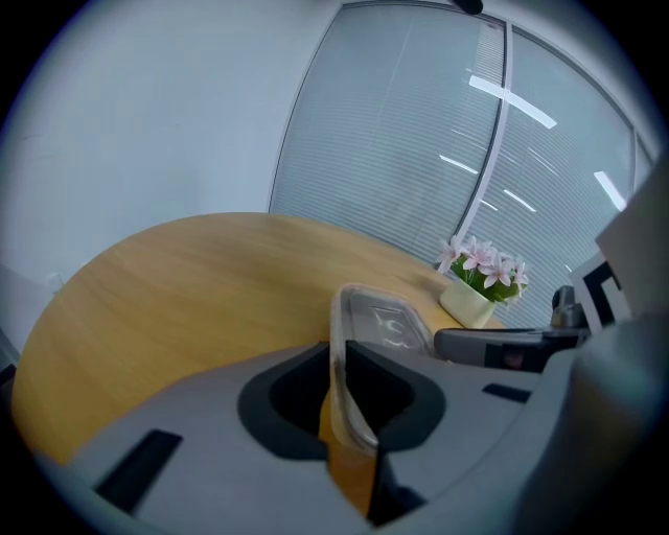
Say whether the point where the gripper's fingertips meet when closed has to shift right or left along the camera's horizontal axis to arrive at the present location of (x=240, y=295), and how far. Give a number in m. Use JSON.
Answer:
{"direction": "left", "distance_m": 0.121}

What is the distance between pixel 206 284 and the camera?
0.526 feet

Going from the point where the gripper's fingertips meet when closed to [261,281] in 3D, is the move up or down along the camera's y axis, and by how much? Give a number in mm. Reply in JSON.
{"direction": "up", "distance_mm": 34}

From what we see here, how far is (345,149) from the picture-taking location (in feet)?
2.126

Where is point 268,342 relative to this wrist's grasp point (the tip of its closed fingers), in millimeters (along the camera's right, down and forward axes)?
(-72, 17, 24)

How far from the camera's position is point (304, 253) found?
323mm

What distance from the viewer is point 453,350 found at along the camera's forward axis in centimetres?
12.9

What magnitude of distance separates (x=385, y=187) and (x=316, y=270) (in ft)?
1.883

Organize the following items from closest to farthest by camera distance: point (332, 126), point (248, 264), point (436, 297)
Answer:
point (248, 264)
point (436, 297)
point (332, 126)

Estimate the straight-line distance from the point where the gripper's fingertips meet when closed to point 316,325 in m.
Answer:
0.069

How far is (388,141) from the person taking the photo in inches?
22.29

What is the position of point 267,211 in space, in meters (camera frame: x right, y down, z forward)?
(-0.442, -0.360, 0.936)

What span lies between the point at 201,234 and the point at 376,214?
66.2 cm

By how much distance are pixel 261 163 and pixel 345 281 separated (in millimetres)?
926

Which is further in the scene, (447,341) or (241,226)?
(241,226)

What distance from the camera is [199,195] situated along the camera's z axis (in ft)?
2.140

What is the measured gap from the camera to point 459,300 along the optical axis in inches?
10.79

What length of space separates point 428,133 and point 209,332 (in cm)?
88.7

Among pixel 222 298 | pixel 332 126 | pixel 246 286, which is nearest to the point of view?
pixel 222 298

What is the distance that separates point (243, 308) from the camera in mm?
155

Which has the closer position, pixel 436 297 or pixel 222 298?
pixel 222 298

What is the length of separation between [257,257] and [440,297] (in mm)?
390

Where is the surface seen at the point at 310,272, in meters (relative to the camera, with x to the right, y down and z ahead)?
(-0.042, 0.008, 0.266)

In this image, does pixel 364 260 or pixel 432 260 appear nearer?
pixel 364 260

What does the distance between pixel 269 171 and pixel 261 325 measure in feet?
3.222

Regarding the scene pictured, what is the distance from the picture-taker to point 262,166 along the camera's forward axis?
0.789 m

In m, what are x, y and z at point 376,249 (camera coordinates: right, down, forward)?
(0.139, -0.062, 0.522)
